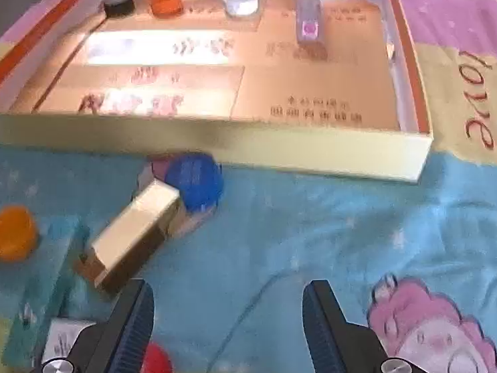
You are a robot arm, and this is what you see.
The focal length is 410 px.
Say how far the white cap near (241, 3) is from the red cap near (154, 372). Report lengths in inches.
About 11.5 inches apart.
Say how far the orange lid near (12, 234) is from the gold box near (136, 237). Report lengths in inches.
About 3.0 inches apart.
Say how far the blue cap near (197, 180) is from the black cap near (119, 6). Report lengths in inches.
About 9.7 inches apart.
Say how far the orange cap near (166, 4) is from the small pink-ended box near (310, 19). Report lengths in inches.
About 5.4 inches apart.
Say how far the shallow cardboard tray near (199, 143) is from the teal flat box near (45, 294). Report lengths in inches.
About 4.3 inches apart.
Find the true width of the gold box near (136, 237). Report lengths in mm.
Around 24 millimeters across.
